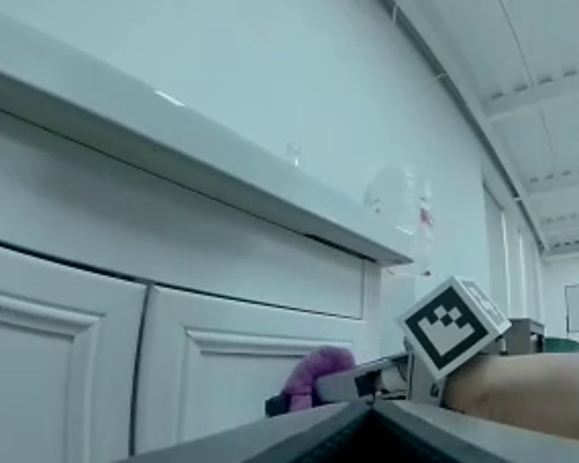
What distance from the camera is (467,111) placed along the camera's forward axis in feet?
9.22

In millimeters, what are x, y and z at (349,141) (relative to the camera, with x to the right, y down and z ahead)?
(260, -410, 1354)

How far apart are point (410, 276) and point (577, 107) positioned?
329.5cm

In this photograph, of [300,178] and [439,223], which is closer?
[300,178]

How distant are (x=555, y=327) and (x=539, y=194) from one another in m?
2.31

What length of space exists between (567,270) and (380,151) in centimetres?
487.5

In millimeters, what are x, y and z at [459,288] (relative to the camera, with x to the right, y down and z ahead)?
(141, 48, 228)

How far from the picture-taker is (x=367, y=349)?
42.6 centimetres

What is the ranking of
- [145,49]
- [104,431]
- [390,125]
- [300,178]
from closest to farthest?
[104,431]
[300,178]
[145,49]
[390,125]

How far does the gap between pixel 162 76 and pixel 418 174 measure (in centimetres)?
101.4

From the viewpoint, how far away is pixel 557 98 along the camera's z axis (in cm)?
208.3

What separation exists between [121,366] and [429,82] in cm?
278.8

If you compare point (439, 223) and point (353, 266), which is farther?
point (439, 223)

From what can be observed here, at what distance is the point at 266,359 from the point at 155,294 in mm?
133

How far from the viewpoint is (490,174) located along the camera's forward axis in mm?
3316

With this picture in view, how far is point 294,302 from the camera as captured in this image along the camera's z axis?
0.37 m

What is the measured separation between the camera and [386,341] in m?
0.95

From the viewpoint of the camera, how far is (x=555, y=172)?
131.35 inches

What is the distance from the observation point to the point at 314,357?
325mm

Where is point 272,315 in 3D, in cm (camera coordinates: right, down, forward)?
(-2.0, 8.9, 32.6)

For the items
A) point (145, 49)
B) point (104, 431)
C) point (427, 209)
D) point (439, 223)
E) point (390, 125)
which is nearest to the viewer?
point (104, 431)

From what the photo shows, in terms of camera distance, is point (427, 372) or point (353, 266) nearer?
point (427, 372)

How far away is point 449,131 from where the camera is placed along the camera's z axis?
2384 mm
